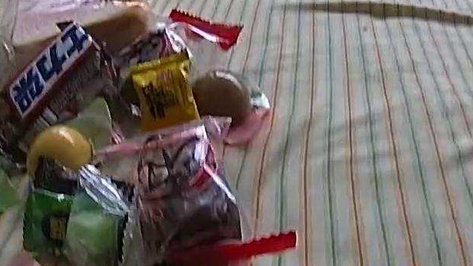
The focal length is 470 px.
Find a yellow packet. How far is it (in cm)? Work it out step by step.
Location: (162, 81)
Endpoints: (137, 98), (190, 86)
Apparent span = sqrt((190 - 137)^2 + (98 - 86)^2) = 54 px
Actual span ≈ 2.3 cm
Depth = focal length * actual span / apparent span = 470 * 2.3 / 54 = 20.0 cm
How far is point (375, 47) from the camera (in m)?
0.258
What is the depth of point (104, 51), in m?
0.220
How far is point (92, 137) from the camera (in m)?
0.184
